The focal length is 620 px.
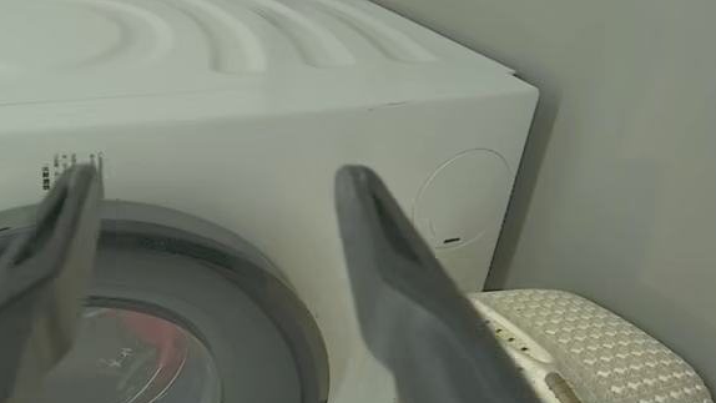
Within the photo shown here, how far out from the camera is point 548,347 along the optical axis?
451 millimetres

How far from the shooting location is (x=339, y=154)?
465 millimetres

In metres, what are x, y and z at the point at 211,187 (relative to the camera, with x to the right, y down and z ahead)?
(-0.103, -0.009, 0.433)

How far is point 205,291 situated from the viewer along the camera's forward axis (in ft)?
1.41

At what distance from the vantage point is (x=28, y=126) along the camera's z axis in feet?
1.18

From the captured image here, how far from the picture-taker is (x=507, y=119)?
0.53m

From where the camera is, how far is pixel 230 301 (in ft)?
1.46

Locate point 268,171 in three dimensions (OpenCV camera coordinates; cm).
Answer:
(-6.4, -2.1, 44.7)

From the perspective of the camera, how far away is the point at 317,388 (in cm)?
53.4

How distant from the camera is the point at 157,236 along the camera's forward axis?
0.39 meters

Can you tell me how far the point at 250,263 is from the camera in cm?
43.6
